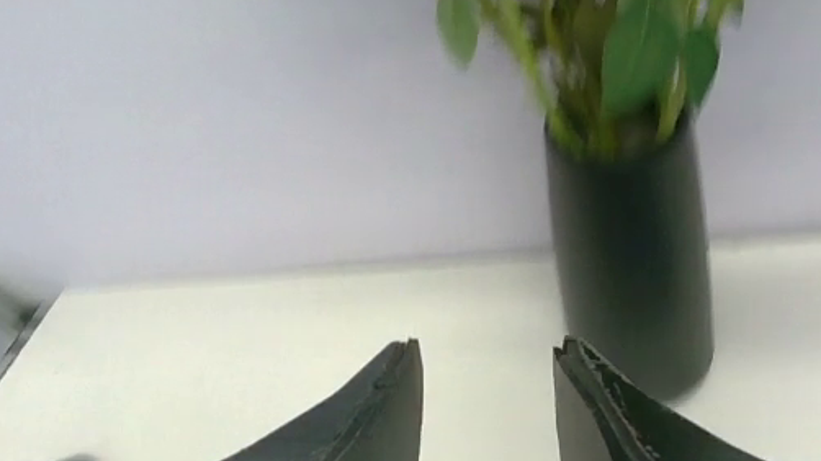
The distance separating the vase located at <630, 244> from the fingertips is 189 mm.
